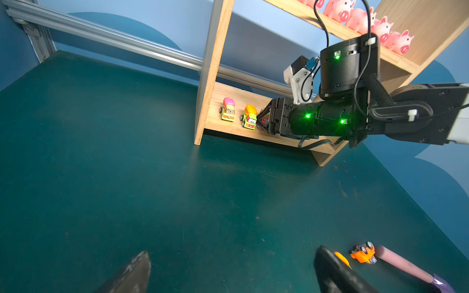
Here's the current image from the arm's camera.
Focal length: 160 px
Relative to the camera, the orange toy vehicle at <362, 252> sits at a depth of 32.3 cm.
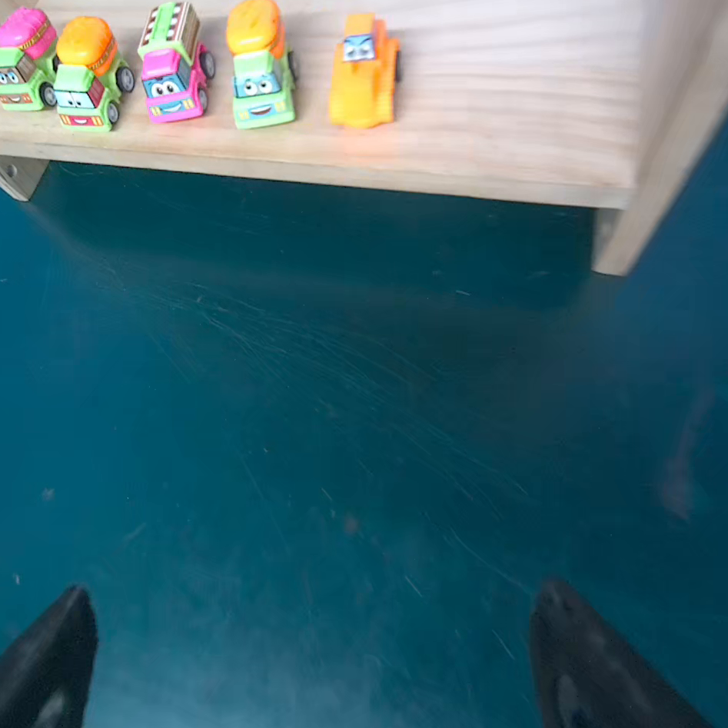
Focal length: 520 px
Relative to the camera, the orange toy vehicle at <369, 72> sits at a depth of 23.0 cm.
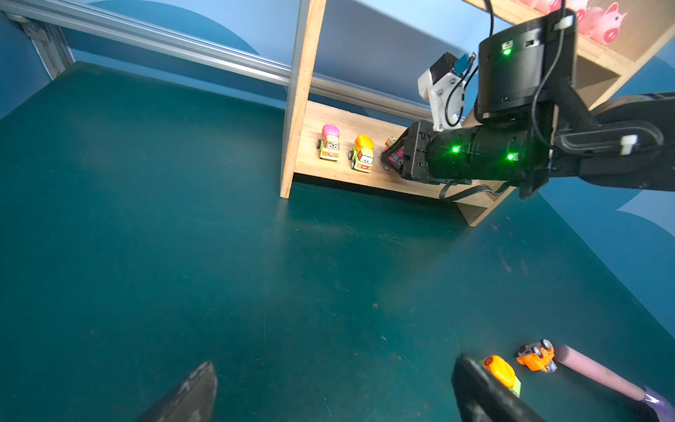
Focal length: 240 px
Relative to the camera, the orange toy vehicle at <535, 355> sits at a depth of 30.7 cm.
